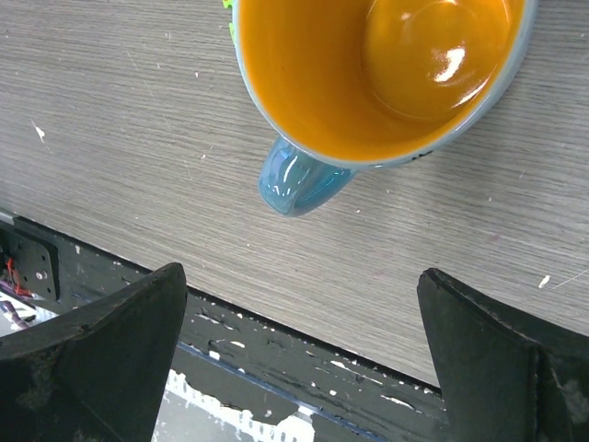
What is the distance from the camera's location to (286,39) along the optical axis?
5.48 inches

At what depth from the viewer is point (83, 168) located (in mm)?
365

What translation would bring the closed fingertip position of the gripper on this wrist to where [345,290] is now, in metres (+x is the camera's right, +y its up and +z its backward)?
(0.033, -0.028, -0.125)

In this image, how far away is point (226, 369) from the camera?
0.354 metres

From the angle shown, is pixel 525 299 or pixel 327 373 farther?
pixel 327 373

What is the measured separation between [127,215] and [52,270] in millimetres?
140

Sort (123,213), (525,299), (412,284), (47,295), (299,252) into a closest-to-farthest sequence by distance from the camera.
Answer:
(525,299), (412,284), (299,252), (123,213), (47,295)

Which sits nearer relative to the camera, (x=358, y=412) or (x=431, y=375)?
(x=431, y=375)

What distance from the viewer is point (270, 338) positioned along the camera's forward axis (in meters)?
0.321

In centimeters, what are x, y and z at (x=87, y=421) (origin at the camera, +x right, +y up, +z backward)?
(-4.3, -4.2, -8.3)

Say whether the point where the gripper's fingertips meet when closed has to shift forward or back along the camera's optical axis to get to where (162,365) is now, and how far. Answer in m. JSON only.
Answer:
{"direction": "back", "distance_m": 0.024}

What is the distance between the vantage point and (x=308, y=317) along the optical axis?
11.69 inches

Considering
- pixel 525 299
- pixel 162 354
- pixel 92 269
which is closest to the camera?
pixel 162 354

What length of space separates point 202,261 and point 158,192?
0.066 m

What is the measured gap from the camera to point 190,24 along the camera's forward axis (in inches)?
10.50

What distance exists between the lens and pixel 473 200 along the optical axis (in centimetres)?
21.7

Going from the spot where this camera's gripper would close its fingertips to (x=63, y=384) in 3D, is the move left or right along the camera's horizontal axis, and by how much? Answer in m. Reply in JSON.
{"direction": "left", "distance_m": 0.046}

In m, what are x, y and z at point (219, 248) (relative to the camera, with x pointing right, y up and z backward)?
(-0.059, -0.022, -0.317)

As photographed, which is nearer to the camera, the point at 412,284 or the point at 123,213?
the point at 412,284

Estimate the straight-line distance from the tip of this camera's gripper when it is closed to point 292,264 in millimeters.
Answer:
140

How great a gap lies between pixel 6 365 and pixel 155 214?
28.7cm

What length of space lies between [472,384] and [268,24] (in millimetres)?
123

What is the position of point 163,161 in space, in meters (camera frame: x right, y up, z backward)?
(-0.102, 0.046, -0.316)

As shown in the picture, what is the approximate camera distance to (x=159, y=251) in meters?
0.352

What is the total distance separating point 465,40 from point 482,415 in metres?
0.169

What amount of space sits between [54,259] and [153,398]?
37.1 centimetres

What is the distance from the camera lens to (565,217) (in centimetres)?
19.8
